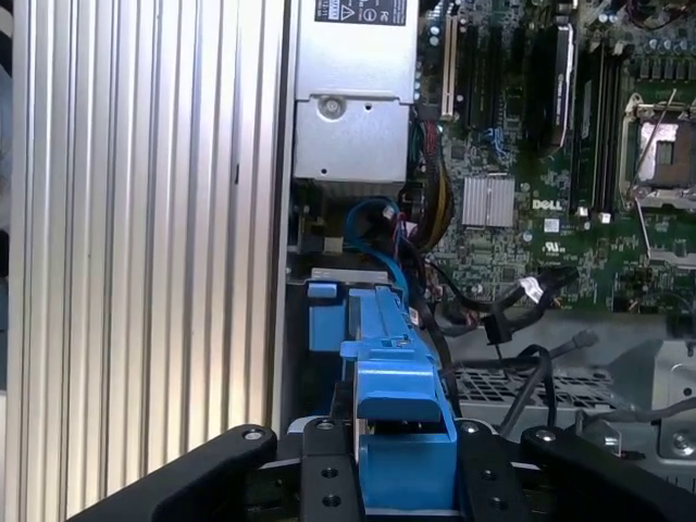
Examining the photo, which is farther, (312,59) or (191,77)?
(191,77)

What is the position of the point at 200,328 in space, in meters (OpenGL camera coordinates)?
(-0.141, -0.060, -0.409)

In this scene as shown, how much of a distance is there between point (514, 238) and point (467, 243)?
4.2 centimetres

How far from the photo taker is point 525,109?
36.7cm

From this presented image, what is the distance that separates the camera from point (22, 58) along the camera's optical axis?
1.322ft

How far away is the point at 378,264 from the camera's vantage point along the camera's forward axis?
30.5 cm

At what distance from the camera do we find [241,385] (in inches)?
16.16

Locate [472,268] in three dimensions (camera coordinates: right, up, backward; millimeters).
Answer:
(109, -2, -381)

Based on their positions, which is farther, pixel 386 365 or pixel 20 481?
pixel 20 481

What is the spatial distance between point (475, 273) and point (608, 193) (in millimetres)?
131

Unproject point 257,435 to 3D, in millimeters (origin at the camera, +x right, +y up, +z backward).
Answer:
(-23, -42, -107)

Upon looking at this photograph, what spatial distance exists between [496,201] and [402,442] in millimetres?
309

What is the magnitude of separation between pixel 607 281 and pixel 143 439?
1.505ft

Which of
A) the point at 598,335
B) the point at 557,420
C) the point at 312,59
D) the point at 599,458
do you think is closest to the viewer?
the point at 599,458

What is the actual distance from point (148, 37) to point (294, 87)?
25.4cm

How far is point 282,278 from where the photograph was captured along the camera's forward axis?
0.237 meters

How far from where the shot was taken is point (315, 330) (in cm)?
25.0

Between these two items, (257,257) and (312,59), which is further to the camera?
(257,257)

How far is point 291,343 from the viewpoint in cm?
28.1

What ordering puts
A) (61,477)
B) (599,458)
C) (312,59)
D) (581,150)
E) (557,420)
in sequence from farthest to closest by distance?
(61,477)
(581,150)
(557,420)
(312,59)
(599,458)

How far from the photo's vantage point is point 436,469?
3.93 inches

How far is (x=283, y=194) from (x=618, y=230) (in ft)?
1.013

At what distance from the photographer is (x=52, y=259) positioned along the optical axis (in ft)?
1.336
